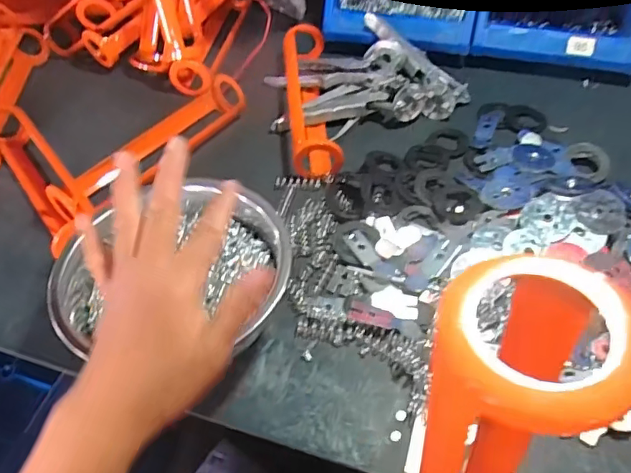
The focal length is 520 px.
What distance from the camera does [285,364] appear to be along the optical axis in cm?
43.2

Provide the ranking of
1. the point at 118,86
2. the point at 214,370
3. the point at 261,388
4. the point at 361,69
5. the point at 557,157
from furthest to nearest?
the point at 118,86 → the point at 361,69 → the point at 557,157 → the point at 261,388 → the point at 214,370

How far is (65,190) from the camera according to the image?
0.531 meters

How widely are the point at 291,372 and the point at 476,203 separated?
0.249 m

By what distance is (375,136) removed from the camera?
0.680 m

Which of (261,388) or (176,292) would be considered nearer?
(176,292)

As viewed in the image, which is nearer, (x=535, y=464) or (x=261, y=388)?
(x=535, y=464)

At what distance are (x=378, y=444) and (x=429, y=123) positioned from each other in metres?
0.431

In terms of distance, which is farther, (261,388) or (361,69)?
(361,69)

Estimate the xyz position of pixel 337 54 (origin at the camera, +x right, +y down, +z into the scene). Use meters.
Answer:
(0.030, -0.252, 0.724)

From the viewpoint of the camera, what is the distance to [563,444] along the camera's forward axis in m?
0.381

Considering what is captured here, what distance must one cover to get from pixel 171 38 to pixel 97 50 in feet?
0.450

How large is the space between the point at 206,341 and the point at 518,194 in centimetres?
35.9

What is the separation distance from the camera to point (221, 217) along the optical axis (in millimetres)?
313

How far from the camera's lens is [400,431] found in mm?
393

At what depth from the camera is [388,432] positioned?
393 millimetres

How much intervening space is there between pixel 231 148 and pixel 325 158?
11.0 cm

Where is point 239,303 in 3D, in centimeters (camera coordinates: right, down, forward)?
(-4.1, 3.7, 28.5)

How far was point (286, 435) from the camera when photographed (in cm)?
39.7

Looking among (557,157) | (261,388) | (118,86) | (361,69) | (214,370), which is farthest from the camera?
(118,86)

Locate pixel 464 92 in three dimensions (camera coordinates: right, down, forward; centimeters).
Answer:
(18.5, -17.9, 64.9)

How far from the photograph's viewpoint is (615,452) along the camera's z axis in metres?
0.375

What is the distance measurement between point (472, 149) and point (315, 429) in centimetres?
36.1
